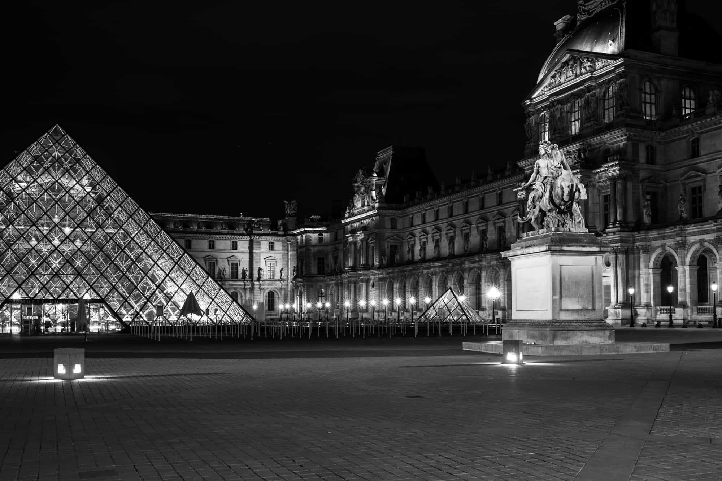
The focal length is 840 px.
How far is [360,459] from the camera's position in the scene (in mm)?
6723

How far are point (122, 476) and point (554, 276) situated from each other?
46.0 ft

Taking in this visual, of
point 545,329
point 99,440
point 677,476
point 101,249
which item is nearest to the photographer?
point 677,476

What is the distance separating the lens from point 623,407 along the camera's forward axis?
31.8 feet

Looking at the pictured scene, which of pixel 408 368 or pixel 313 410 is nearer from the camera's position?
pixel 313 410

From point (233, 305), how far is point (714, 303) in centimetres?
2707

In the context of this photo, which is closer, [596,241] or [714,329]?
[596,241]

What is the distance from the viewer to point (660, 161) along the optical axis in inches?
1982

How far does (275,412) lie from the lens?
9.42m

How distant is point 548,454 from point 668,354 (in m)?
13.9

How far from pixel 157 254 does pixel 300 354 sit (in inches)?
1218

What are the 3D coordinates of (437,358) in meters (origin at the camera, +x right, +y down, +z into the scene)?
(1.73, 2.67, 19.03)

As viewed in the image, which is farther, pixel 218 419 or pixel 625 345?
pixel 625 345

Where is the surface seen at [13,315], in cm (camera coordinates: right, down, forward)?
(-1945, 419, 4716)

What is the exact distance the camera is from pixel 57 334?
4316cm

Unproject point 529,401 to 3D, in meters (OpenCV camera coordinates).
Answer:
(2.04, 1.96, 10.21)

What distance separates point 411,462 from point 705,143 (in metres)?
45.6

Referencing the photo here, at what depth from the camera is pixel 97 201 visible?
50469mm

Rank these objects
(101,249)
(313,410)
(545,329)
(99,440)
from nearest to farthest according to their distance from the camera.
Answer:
(99,440) < (313,410) < (545,329) < (101,249)

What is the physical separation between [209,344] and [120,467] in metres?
23.8

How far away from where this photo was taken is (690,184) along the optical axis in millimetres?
48688

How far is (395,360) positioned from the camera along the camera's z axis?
18.4 meters

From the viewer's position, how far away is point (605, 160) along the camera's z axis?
165ft
